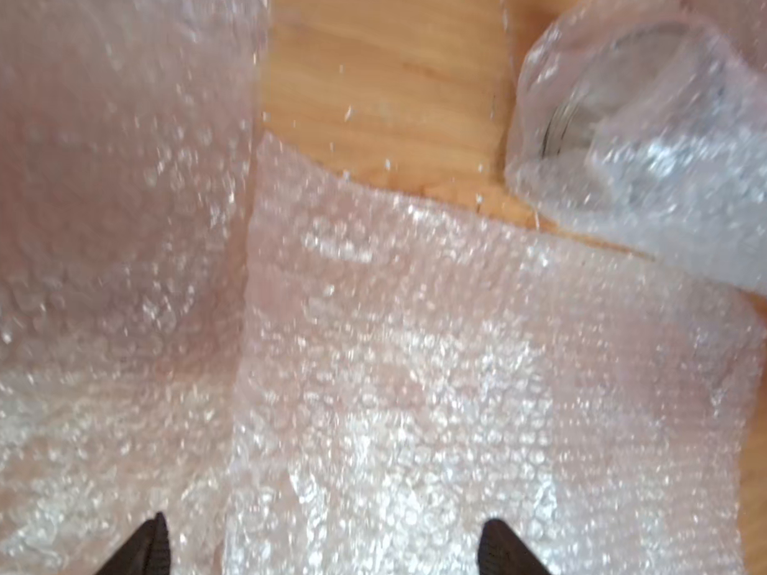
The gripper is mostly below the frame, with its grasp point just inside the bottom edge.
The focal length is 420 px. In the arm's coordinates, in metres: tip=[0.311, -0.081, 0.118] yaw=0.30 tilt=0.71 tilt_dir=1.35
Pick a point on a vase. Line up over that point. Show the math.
Vase: at (589, 106)
Where the gripper would land: (241, 454)
Gap right in the image ≈ 0.169 m
Gap up in the image ≈ 0.162 m
Image right, in the arm's axes = (cos(yaw), sin(yaw)) = (cos(0.30), sin(0.30)) = (0.955, 0.296)
Image up, in the arm's axes = (-sin(yaw), cos(yaw)) = (-0.296, 0.955)
Move = gap right * image right + gap up * image up = 0.169 * (0.955, 0.296) + 0.162 * (-0.296, 0.955) = (0.113, 0.205) m
Goal = tip + move = (0.311, -0.081) + (0.113, 0.205) = (0.424, 0.124) m
Length of the move = sqrt(0.113^2 + 0.205^2) = 0.234 m
Lined up to begin with (within 0.02 m)? 0.234 >= 0.02, so no
